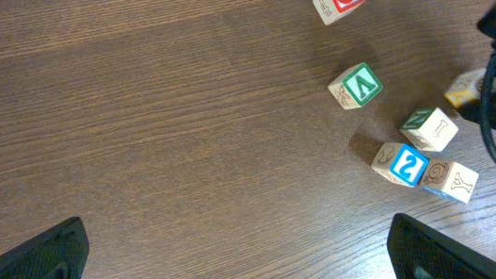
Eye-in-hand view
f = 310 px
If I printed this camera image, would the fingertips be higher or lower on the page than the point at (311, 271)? higher
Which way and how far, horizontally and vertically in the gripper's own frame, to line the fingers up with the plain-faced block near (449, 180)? 19.3 centimetres right; 9.7 centimetres down
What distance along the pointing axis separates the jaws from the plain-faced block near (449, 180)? 15.8 centimetres
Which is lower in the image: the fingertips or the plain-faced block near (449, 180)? the fingertips
